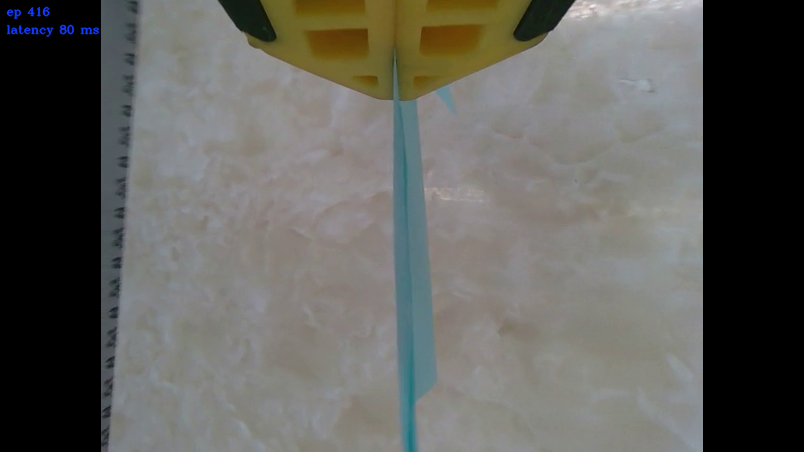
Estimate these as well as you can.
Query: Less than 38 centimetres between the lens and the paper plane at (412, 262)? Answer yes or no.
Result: Yes
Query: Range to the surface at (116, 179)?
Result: From where the picture was taken, the surface at (116, 179) is about 38.2 centimetres away.
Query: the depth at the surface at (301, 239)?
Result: The surface at (301, 239) has a depth from the camera of 28.7 centimetres.
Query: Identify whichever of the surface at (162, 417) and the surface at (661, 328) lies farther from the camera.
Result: In terms of distance to the camera, between the surface at (162, 417) and the surface at (661, 328) the larger belongs to the surface at (162, 417).
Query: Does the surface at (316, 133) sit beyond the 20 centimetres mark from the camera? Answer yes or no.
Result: Yes
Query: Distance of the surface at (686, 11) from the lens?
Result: From where the picture was taken, the surface at (686, 11) is about 18.9 centimetres away.
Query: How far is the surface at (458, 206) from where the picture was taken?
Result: In this image, the depth of the surface at (458, 206) is roughly 23.7 centimetres.
